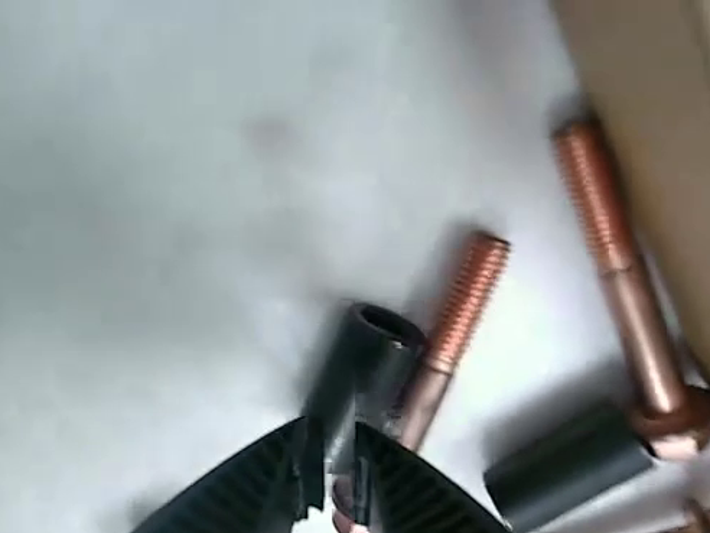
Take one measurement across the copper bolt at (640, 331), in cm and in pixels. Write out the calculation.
Real span ~ 7.1 cm
Endpoints: (554, 135), (694, 452)
Span in the image = sqrt((694 - 554)**2 + (452 - 135)**2) = 347 px
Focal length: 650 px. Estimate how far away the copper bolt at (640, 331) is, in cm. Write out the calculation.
Distance from the camera = focal length * real span / span in the image = 650 * 7.1 / 347 = 13.3 cm
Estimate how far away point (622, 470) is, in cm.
13.7
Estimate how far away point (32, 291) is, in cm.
13.6
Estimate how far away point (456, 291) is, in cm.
13.3
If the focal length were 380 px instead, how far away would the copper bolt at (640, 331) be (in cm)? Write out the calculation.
Distance from the camera = focal length * real span / span in the image = 380 * 7.1 / 347 = 7.8 cm
